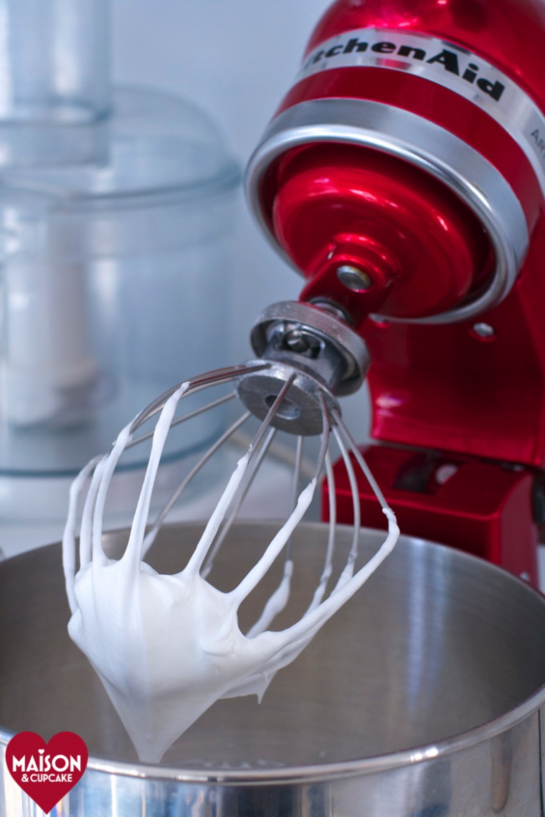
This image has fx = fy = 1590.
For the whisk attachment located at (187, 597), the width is 11.1 cm.
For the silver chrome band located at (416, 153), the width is 11.2 cm.
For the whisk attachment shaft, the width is 4.7 cm.
